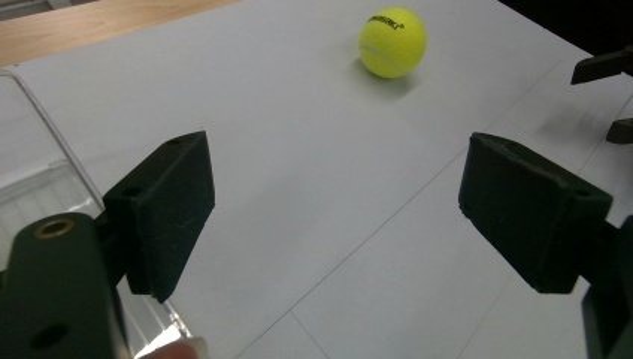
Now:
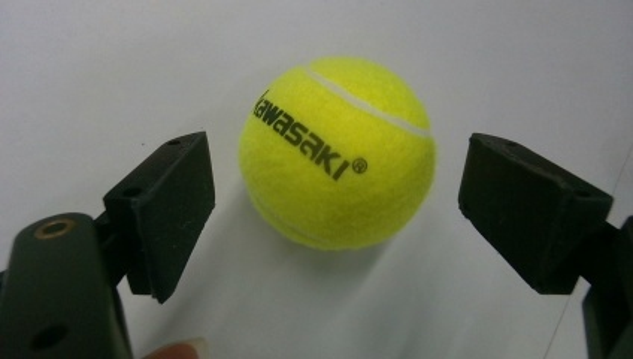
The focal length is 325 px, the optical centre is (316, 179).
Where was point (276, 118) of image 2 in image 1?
[377, 18]
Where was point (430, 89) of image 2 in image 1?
[432, 49]
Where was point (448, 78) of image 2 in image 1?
[440, 47]
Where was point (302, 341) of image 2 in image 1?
[376, 107]
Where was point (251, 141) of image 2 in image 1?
[367, 27]
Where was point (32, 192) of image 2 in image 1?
[280, 53]
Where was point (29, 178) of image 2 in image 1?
[279, 49]
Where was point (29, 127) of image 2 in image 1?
[276, 37]
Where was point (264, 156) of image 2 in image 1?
[373, 28]
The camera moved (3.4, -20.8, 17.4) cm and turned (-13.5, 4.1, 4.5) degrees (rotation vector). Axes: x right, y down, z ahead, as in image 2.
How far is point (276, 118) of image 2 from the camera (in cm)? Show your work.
Same point in image 1: (377, 18)
Lens distortion: small
Without the rotation = (377, 18) rotated by (13.5, -4.1, -4.5) degrees = (343, -94)
Disparity in y = -94 - 118 = -212 px
Pixels from centre = -94 - 179 = -273 px
Depth = (focal length * move down - pixels from centre * move ahead) / disparity = (325 * (-20.8) - (-273) * 17.4) / (-212) = (-6760 - (-4750.2)) / (-212) = -2009.8 / (-212) = 9.5 cm
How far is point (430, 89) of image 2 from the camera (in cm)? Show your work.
Same point in image 1: (432, 49)
Lens distortion: small
Without the rotation = (432, 49) rotated by (13.5, -4.1, -4.5) degrees = (406, -56)
Disparity in y = -56 - 89 = -145 px
Pixels from centre = -56 - 179 = -235 px
Depth = (focal length * move down - pixels from centre * move ahead) / disparity = (325 * (-20.8) - (-235) * 17.4) / (-145) = (-6760 - (-4089)) / (-145) = -2671 / (-145) = 18.4 cm
